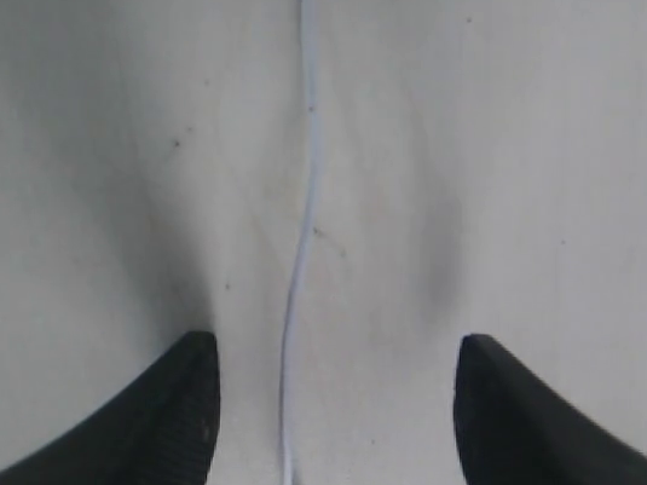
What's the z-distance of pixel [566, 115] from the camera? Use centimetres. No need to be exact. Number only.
13
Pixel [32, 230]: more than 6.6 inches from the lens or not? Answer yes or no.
no
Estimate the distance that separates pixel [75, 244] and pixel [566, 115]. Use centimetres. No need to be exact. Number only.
10
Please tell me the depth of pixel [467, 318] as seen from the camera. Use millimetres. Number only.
135
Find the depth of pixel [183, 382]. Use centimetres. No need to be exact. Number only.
10
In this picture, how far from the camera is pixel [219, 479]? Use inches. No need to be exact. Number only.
5
